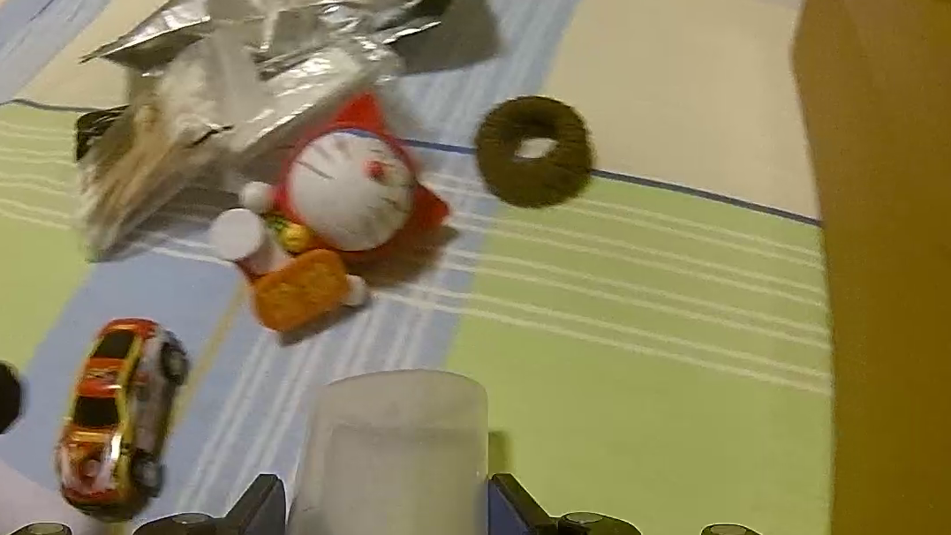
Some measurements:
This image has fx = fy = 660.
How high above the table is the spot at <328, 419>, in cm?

4.8 centimeters.

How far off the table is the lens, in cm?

17.8 centimeters.

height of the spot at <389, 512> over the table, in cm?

5.4 centimeters.

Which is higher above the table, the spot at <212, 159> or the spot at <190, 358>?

The spot at <212, 159>.

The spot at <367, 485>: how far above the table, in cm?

5.2 centimeters.

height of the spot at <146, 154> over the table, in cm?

3.2 centimeters.

